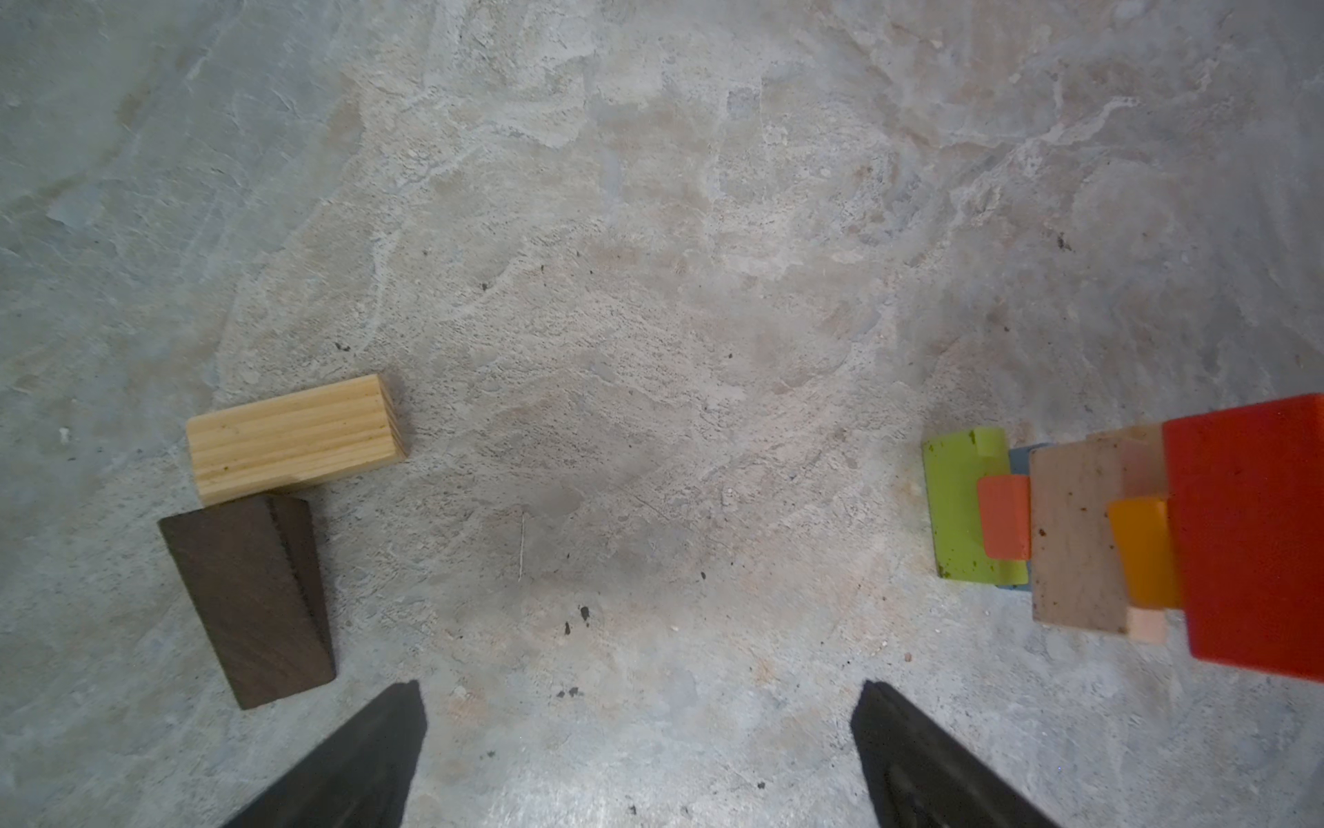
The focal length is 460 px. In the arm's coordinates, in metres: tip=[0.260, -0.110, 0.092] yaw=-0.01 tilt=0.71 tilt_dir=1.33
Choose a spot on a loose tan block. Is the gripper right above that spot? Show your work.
Loose tan block: pixel (294, 437)
Spot straight below the gripper: (590, 635)
Error right in the image ≈ -0.104 m
Error up in the image ≈ 0.066 m
Image right, in the arm's axes = (cos(yaw), sin(yaw)) = (cos(-0.01), sin(-0.01)) = (1.000, -0.010)
Image up, in the arm's axes = (-sin(yaw), cos(yaw)) = (0.010, 1.000)
Move = error right × image right + error up × image up = -0.104 × (1.000, -0.010) + 0.066 × (0.010, 1.000) = (-0.103, 0.067) m
Goal = tip + move = (0.260, -0.110) + (-0.103, 0.067) = (0.157, -0.043) m
Distance to move = √((-0.103)² + 0.067²) = 0.123 m
Lined up (within 0.02 m)? 0.123 ≥ 0.02, so no
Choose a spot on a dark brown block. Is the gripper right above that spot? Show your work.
Dark brown block: pixel (247, 595)
Spot straight below the gripper: (590, 635)
Error right in the image ≈ -0.111 m
Error up in the image ≈ 0.017 m
Image right, in the arm's axes = (cos(yaw), sin(yaw)) = (cos(-0.01), sin(-0.01)) = (1.000, -0.010)
Image up, in the arm's axes = (-sin(yaw), cos(yaw)) = (0.010, 1.000)
Move = error right × image right + error up × image up = -0.111 × (1.000, -0.010) + 0.017 × (0.010, 1.000) = (-0.111, 0.018) m
Goal = tip + move = (0.260, -0.110) + (-0.111, 0.018) = (0.149, -0.092) m
Distance to move = √((-0.111)² + 0.018²) = 0.112 m
Lined up (within 0.02 m)? 0.112 ≥ 0.02, so no
